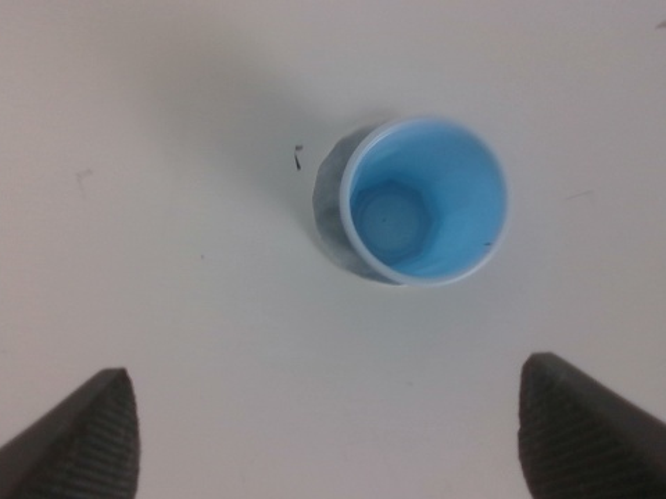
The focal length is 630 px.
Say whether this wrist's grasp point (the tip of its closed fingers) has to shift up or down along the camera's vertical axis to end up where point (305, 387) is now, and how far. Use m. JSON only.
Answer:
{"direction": "down", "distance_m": 0.042}

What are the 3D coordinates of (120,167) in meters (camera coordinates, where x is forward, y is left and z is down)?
(0.332, 0.114, -0.044)

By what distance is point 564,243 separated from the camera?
1.172 ft

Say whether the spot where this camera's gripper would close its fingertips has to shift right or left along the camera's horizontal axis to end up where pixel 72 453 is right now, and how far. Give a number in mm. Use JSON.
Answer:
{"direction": "left", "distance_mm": 38}

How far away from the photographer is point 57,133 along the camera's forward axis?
1.084 ft

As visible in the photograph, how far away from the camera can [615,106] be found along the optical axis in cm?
37.1

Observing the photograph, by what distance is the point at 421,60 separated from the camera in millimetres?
357

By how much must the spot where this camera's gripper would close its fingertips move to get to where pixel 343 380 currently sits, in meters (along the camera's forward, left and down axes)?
(0.214, -0.006, 0.038)

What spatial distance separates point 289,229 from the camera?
0.34 m

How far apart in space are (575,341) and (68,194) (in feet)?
0.93

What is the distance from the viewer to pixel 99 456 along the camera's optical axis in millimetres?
100

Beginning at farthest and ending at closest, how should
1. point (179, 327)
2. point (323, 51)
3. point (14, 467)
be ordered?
point (323, 51), point (179, 327), point (14, 467)

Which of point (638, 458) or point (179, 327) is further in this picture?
point (179, 327)

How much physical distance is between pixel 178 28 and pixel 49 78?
0.07m

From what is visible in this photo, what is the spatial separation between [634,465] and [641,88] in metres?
0.34

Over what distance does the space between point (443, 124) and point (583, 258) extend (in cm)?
13.0

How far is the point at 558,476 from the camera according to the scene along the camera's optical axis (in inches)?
4.14

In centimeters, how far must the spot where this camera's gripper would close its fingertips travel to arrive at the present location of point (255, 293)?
21.7

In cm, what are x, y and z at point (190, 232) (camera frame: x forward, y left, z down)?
(33.2, 7.6, -0.9)

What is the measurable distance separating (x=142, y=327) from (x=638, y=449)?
27.8 cm

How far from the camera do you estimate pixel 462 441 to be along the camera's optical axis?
13.24 inches

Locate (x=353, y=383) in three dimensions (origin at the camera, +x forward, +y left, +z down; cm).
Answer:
(33.3, -1.1, 7.1)

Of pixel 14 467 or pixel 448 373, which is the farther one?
pixel 448 373

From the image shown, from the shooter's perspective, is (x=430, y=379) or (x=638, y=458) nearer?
(x=638, y=458)

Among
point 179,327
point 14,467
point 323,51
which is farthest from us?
point 323,51

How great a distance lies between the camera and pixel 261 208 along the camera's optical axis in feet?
1.11
